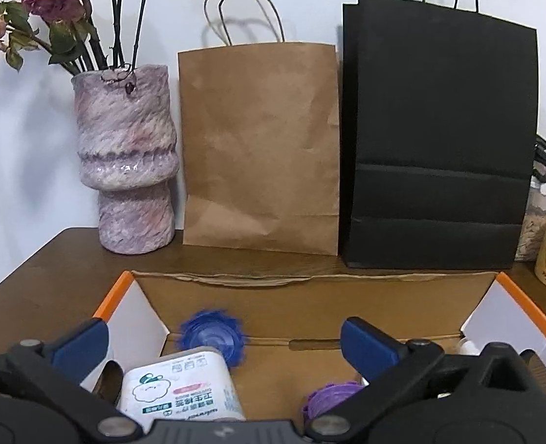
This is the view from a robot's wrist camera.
Query: Let me know the depth of the blue ridged lid at (x=211, y=335). Roughly is fine.
Result: 27 centimetres
Query: How far is point (x=171, y=198) from where the picture was taken? Roughly is fine.
Result: 52 centimetres
Query: Is the open cardboard box at (x=306, y=310) less than 70 centimetres from the camera?
Result: yes
Query: Camera-wise, the white tissue pack at (x=179, y=386) or the brown paper bag at (x=260, y=144), which is closer?
Result: the white tissue pack
Query: Does the camera see point (x=394, y=409) at a greater distance than point (x=465, y=164)?
Result: no
Query: Out of point (x=160, y=427) and point (x=391, y=168), which one is the farther away?
Result: point (x=391, y=168)
